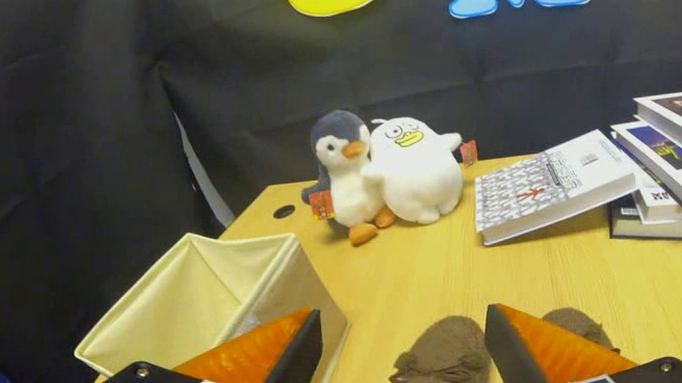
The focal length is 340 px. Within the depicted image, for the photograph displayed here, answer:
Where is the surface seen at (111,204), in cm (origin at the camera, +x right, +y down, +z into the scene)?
(-64.8, 4.9, 79.6)

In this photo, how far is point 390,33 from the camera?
0.710 meters

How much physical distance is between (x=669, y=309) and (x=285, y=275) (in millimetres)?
415

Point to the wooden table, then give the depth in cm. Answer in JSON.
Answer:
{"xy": [663, 291], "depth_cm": 23.9}

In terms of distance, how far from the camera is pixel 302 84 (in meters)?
0.843

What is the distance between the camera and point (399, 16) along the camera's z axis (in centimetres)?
67.8

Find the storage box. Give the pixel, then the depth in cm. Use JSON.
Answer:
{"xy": [207, 302], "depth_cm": 43.6}

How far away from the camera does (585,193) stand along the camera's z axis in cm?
35.6

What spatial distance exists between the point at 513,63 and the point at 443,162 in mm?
374

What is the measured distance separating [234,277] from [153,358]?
0.575 feet

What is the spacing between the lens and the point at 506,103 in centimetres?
70.8

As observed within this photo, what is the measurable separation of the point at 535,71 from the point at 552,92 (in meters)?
0.073

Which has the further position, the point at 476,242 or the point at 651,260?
the point at 476,242

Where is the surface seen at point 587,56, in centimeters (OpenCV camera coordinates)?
(54.8, -35.8, 56.8)

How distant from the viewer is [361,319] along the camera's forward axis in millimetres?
425

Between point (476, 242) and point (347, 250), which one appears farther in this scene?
point (347, 250)

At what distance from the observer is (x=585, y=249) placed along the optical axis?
1.189 ft

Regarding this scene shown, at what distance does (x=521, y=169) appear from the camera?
50.1 centimetres

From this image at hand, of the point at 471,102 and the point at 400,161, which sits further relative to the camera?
the point at 471,102
